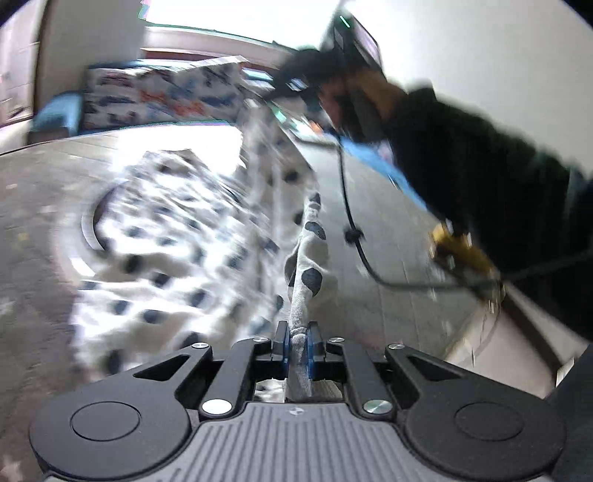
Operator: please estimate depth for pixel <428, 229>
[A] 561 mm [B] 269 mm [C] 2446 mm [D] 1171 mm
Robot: A
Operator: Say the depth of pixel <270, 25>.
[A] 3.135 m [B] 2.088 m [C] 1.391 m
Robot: B
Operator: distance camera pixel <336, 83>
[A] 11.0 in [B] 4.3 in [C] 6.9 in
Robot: A
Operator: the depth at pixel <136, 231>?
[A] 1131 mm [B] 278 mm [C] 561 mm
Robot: B
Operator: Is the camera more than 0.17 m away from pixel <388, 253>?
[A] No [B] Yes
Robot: B
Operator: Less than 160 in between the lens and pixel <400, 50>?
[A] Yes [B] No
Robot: A
